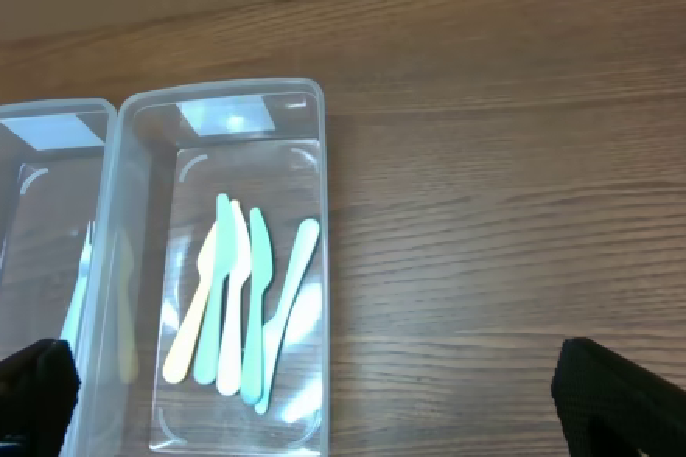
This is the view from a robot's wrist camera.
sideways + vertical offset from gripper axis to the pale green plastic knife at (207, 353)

9.3 centimeters to the left, 26.4 centimeters down

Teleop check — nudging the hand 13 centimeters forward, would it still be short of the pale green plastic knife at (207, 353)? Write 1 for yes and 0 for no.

1

